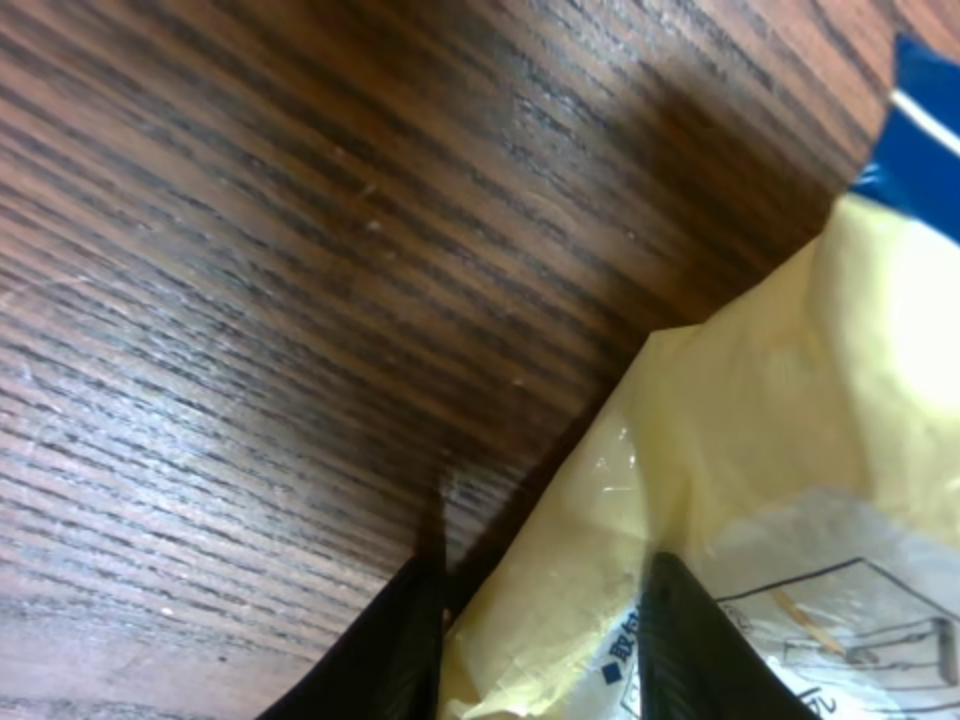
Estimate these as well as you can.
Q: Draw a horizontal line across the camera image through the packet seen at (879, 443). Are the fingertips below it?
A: Yes.
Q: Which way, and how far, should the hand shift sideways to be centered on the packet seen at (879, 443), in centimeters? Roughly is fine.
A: From here, 5 centimeters to the right.
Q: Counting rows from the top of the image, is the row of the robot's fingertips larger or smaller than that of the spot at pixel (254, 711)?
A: The row number is smaller for the robot's fingertips.
